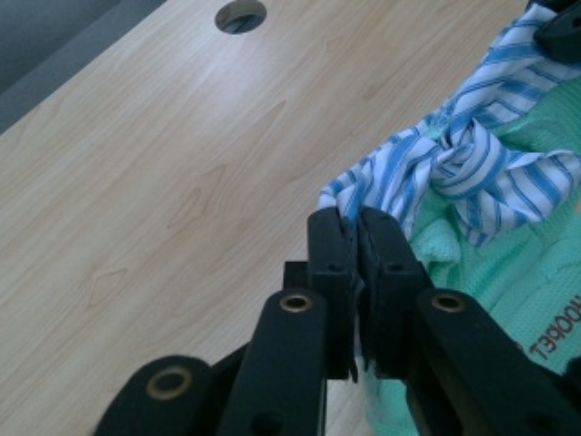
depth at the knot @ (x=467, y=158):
10.1 centimeters
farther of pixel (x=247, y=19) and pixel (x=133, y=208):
pixel (x=247, y=19)
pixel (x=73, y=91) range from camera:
35.1 centimeters
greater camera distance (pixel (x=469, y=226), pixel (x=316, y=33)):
pixel (x=316, y=33)
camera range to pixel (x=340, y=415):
20.7 centimeters
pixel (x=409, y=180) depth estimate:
9.7 centimeters
